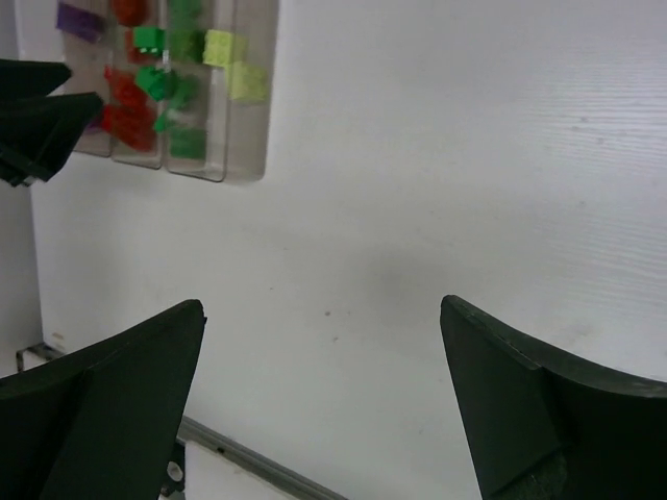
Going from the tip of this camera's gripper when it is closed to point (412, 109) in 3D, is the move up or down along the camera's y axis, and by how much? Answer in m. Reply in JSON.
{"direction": "up", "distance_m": 0.138}

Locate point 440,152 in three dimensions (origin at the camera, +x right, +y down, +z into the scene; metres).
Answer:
(0.086, -0.082, 0.336)

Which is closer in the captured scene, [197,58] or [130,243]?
[197,58]

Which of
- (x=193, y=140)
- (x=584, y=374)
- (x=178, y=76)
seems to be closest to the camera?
(x=584, y=374)

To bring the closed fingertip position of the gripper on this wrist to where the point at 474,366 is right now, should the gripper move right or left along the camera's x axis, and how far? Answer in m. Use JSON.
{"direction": "right", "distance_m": 0.043}

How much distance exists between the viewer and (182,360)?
5.10 inches

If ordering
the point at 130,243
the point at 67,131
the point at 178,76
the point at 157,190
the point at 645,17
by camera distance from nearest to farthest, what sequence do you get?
the point at 645,17 → the point at 67,131 → the point at 178,76 → the point at 157,190 → the point at 130,243

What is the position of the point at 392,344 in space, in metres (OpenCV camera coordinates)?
(0.054, 0.086, 0.388)

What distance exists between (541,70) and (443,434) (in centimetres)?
31.7

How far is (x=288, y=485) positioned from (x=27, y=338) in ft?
1.926

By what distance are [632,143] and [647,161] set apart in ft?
0.053

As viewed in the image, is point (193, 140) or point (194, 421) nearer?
point (193, 140)

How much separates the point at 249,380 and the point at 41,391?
1.425 feet

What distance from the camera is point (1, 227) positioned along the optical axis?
67.9 cm

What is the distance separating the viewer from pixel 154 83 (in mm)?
421

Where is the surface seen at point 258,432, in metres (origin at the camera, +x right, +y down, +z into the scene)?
(-0.092, 0.216, 0.492)

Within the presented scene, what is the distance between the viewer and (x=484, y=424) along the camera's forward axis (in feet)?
0.347

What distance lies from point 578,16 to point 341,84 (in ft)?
0.601

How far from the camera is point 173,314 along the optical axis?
0.412 feet

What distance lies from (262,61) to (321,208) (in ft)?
0.502

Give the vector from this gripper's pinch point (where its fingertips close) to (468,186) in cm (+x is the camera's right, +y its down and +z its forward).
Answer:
(11.2, -7.2, 18.2)

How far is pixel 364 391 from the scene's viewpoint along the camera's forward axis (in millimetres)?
412

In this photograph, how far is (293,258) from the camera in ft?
1.386

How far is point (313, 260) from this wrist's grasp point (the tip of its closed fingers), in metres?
0.264

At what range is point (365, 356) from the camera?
40.4 cm

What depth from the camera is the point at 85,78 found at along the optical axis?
1.536 feet

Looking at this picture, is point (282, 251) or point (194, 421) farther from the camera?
point (194, 421)
